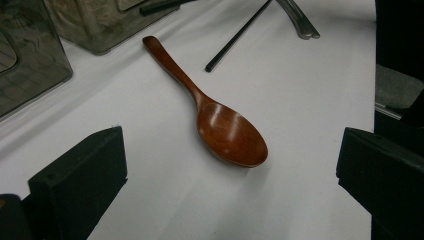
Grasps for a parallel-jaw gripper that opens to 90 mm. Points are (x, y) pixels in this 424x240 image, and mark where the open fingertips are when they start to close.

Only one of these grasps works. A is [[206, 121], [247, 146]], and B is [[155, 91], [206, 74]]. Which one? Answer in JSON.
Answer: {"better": "B", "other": "too_narrow"}

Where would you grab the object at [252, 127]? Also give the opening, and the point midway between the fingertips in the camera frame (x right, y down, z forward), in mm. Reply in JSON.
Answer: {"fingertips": [[175, 99], [205, 85]], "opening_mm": 33, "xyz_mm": [-19, -26, 201]}

